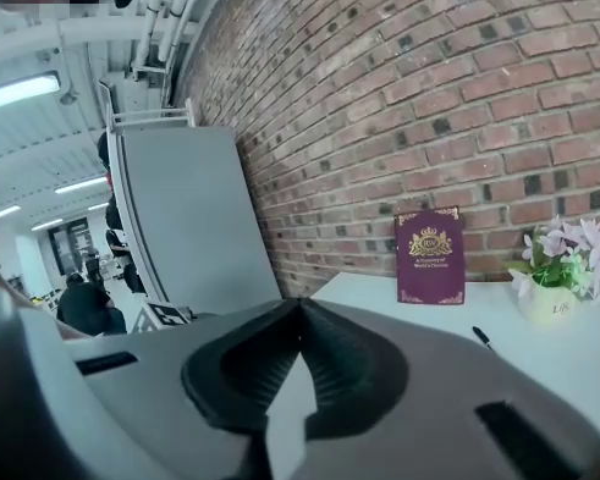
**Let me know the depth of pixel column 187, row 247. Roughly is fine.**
67 centimetres

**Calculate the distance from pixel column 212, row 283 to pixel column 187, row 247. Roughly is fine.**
18 centimetres

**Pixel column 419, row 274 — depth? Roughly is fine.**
40 centimetres

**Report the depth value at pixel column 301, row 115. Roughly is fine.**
56 centimetres

